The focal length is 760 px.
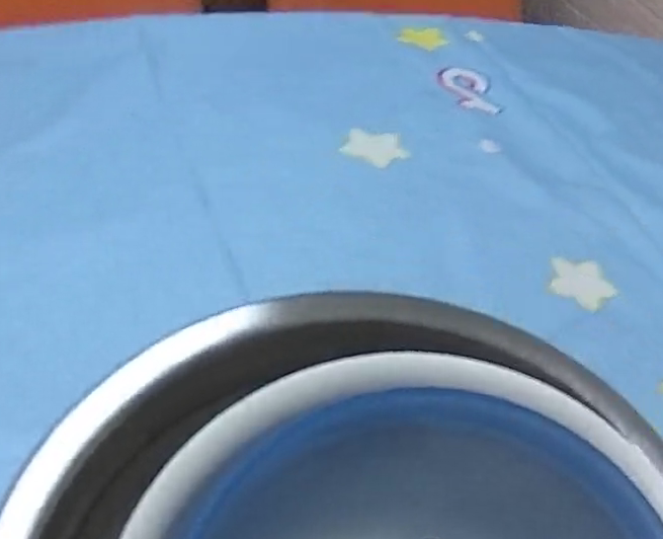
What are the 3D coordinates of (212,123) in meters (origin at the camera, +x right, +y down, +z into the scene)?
(-0.064, -0.082, 0.409)

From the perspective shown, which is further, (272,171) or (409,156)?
(409,156)

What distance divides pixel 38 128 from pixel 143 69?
86mm

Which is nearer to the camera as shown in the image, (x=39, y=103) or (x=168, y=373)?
(x=168, y=373)

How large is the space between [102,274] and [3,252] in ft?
0.157

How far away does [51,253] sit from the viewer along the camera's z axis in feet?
1.031

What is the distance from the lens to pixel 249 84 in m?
0.445

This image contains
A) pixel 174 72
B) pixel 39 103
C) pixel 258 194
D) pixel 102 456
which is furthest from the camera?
pixel 174 72

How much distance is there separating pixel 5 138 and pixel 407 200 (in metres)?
0.214

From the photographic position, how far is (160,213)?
346 millimetres

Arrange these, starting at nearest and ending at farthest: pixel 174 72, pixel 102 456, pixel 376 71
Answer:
pixel 102 456, pixel 174 72, pixel 376 71

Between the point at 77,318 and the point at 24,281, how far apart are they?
0.033 meters

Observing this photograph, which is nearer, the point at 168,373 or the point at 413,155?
the point at 168,373

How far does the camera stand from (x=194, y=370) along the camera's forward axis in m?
0.127

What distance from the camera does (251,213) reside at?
0.356 m

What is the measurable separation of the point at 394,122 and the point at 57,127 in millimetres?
192

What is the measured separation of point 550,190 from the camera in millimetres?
419

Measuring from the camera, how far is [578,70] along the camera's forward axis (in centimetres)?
55.8

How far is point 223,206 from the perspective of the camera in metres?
0.358

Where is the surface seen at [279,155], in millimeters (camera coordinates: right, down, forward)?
(-26, -61, 397)

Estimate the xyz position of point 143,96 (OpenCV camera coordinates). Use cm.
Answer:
(-10.6, -10.1, 41.9)

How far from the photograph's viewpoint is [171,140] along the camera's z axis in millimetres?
391

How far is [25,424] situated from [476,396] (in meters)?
0.180
